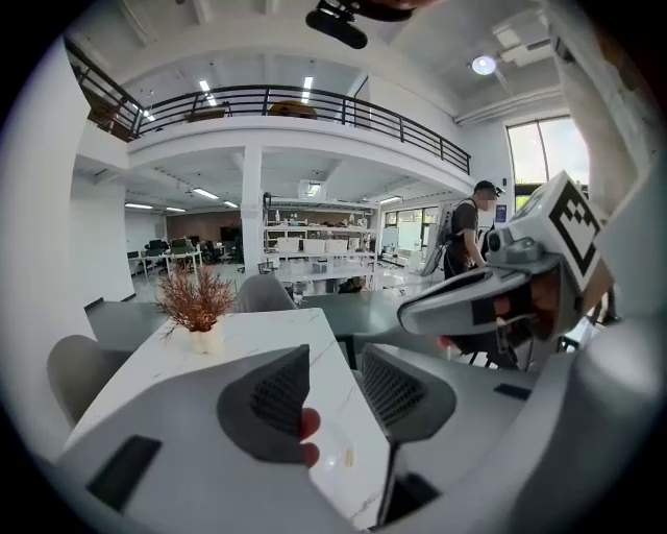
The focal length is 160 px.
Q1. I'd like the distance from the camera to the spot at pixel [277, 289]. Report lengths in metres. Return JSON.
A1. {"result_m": 0.96}

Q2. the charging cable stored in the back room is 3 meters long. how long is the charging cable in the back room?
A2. it's 3 meters long.

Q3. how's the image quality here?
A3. it's brightly lit but a bit soft, with strong fisheye distortion and dark corners.

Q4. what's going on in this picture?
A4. a wide-angle view from a gripper over a white marbled table with a reddish dried plant in a pale pot, in a big open office-like room with an upper balcony, shelves and a person in a dark cap off to the right.

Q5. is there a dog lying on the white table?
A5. no, there's no dog there

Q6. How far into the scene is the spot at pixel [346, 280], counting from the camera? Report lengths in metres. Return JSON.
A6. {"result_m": 3.09}

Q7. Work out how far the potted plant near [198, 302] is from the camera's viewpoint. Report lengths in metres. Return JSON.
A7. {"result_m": 0.31}

